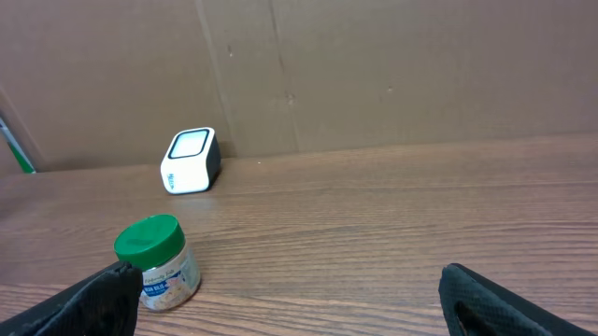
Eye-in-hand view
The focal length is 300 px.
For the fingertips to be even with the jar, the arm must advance 16.2 centimeters.
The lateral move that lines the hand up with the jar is 14.1 centimeters left.
